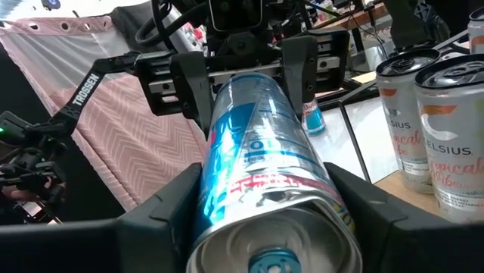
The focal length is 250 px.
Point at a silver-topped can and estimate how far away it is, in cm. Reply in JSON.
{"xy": [397, 70], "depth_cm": 24.4}
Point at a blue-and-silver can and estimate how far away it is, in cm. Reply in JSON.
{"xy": [274, 227], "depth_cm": 6.8}
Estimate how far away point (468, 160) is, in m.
0.192
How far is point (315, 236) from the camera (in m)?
0.070
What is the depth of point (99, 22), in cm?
133.9
